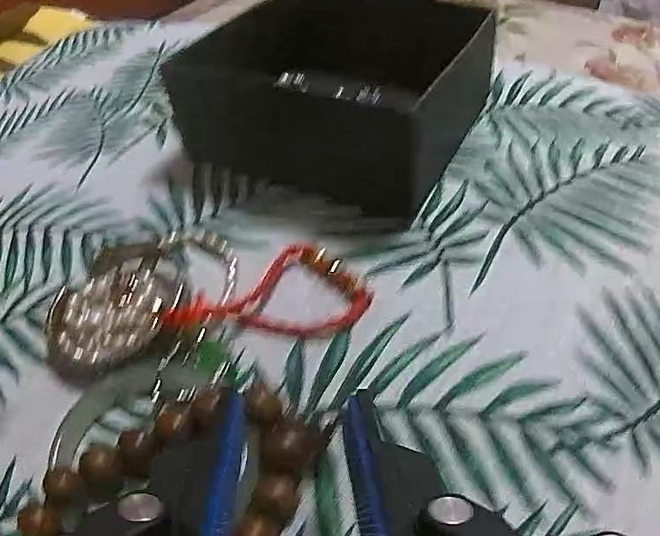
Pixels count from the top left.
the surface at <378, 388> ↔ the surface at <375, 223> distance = 3 in.
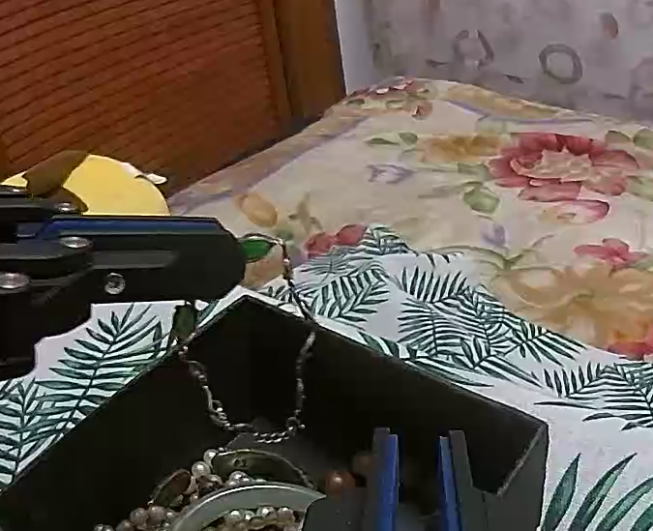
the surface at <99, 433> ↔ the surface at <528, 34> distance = 79 in.
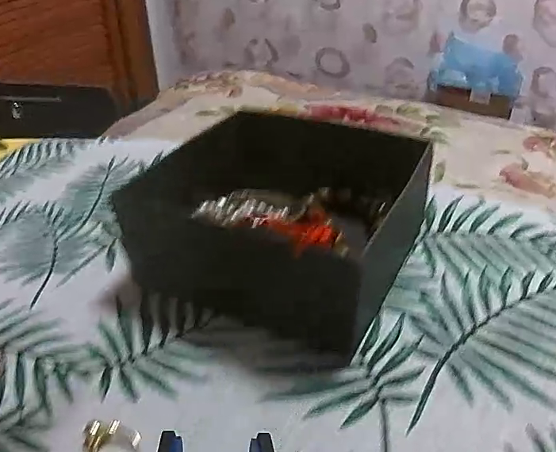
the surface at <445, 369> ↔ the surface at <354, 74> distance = 81 in.
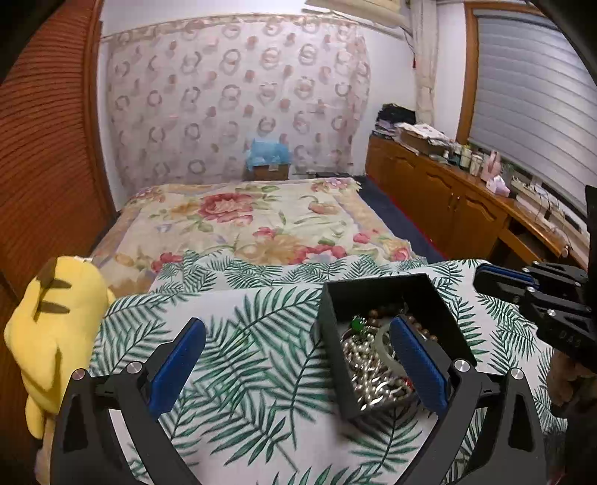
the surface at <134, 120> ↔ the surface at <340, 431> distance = 87 in.
